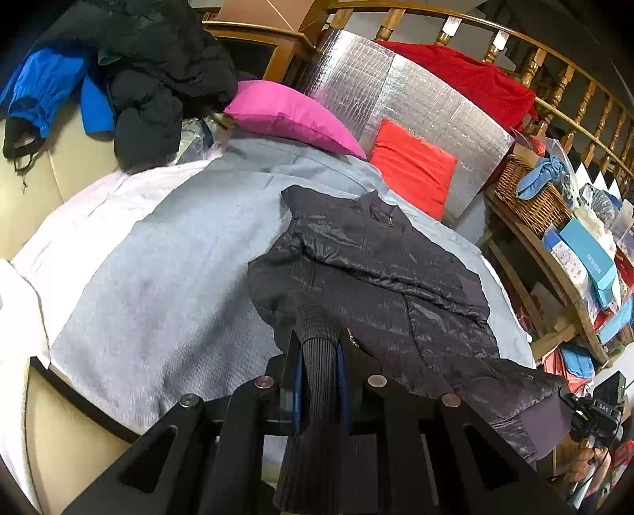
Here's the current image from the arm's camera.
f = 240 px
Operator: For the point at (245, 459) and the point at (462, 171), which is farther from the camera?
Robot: point at (462, 171)
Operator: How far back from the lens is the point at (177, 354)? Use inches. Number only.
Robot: 8.2
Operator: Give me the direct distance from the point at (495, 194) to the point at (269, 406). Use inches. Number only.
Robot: 49.6
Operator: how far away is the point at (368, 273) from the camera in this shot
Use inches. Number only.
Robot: 14.5
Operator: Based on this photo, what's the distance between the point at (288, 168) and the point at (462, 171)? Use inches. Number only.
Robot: 35.8
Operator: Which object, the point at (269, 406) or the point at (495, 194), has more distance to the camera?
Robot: point at (495, 194)
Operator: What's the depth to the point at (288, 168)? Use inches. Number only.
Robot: 22.3
